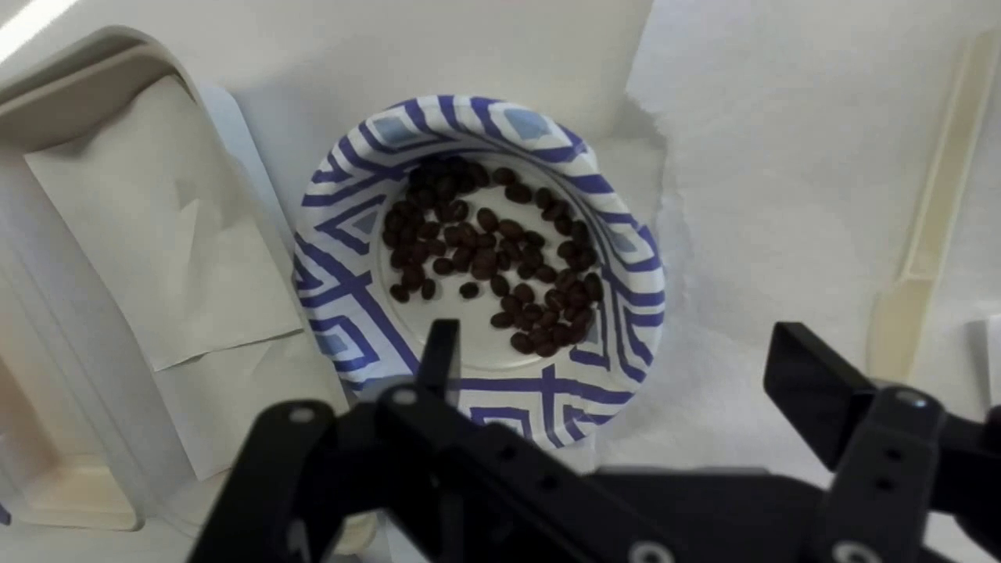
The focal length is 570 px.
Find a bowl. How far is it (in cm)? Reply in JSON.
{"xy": [554, 396], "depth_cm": 24.8}
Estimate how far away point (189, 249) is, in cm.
28.7
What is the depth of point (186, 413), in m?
0.326
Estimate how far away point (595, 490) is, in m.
0.080
